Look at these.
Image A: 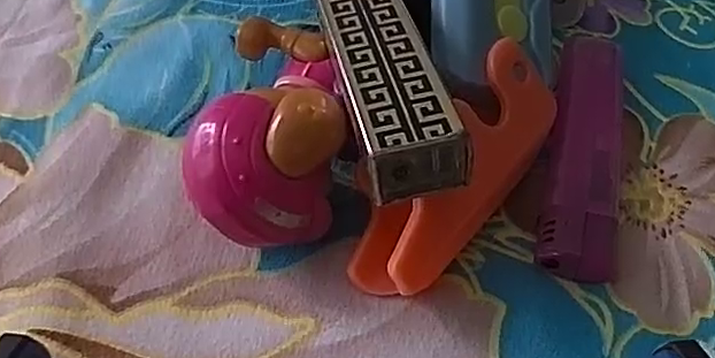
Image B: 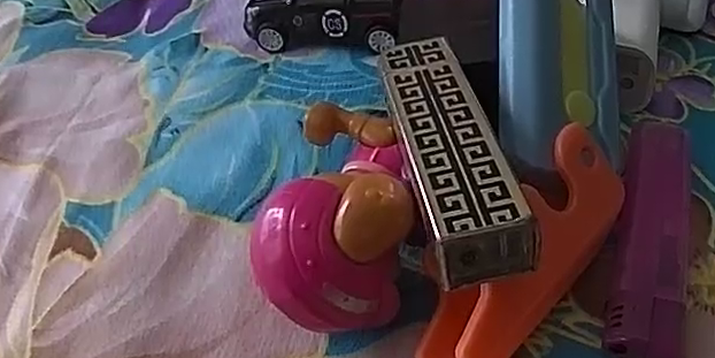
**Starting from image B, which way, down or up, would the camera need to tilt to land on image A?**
down

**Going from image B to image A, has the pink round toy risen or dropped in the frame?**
risen

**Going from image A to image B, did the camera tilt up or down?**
up

